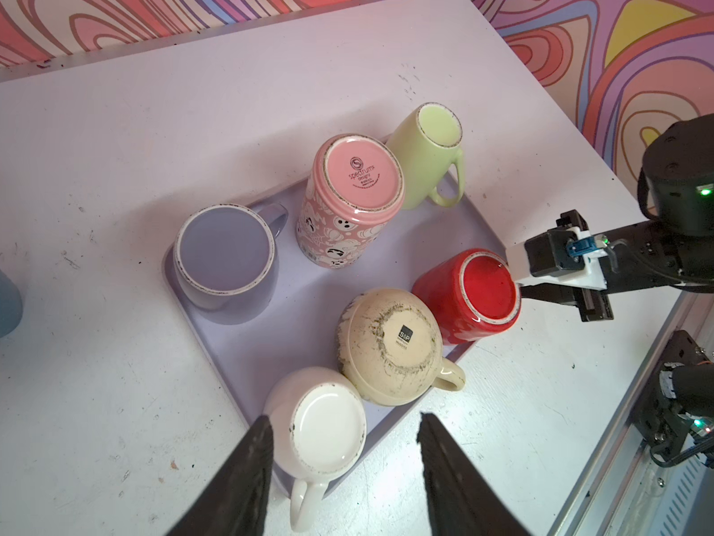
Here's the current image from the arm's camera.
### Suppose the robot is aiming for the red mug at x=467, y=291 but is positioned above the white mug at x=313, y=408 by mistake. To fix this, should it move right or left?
right

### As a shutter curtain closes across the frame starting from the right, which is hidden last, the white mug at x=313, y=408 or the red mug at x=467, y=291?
the white mug

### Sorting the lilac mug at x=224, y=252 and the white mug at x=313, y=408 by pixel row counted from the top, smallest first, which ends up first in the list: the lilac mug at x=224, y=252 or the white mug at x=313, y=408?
the lilac mug

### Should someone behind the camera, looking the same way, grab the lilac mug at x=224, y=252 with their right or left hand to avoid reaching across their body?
left

